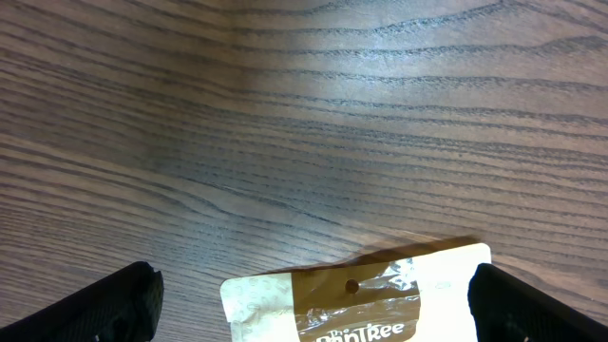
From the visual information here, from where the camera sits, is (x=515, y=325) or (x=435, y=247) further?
(x=435, y=247)

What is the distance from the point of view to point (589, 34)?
5.46 inches

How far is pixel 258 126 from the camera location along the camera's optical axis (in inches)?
5.87

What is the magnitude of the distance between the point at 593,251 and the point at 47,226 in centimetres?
31.3

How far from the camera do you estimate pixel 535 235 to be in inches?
7.00

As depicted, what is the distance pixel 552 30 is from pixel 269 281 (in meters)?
0.189

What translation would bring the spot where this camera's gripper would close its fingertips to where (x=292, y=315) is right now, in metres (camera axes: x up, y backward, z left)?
(-0.048, -0.080, 0.006)

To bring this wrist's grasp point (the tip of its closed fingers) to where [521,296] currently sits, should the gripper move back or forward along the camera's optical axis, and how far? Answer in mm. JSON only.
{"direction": "back", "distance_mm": 23}

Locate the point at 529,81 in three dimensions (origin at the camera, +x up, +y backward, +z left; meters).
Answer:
(0.043, -0.145, -0.107)

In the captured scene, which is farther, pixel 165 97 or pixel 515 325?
pixel 165 97

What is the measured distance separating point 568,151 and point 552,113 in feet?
0.081

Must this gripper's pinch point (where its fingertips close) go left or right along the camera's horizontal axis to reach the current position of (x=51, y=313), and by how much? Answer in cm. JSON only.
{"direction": "left", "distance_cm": 5.0}

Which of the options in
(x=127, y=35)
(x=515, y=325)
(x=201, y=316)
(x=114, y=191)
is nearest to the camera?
(x=515, y=325)

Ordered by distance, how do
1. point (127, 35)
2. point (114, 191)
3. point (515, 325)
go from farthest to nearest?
point (114, 191) → point (127, 35) → point (515, 325)

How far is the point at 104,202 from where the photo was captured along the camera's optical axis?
0.527 ft

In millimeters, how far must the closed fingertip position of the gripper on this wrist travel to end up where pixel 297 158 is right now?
73

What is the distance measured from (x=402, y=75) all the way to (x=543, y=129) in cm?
8.0

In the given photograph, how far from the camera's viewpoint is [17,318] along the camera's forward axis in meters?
0.187

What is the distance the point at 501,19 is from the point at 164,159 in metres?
0.169

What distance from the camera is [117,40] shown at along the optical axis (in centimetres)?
13.3

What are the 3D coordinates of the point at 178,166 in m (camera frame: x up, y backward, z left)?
(0.003, -0.155, 0.064)

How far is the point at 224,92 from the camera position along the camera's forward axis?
142mm

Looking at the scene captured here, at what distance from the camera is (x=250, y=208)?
165mm

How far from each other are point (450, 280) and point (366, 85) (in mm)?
120

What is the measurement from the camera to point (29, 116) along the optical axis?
14.3 cm

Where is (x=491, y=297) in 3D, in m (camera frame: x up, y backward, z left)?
(-0.034, -0.083, -0.051)
